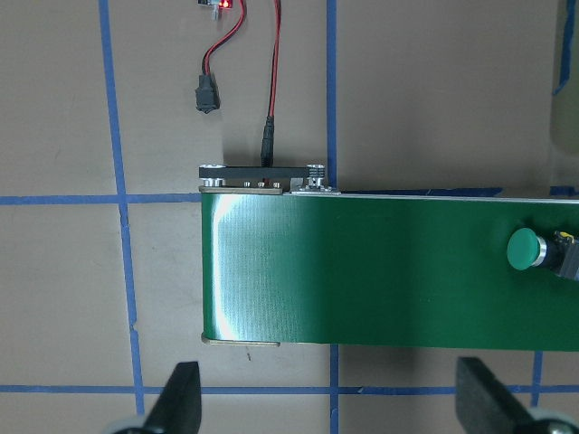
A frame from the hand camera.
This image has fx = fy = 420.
<question>What three-part shift, in the hand's frame, reaches the green-capped button? (Unit: millimetres) Number only. Count left and up and forward as positive.</question>
<answer>-197, +5, +227</answer>
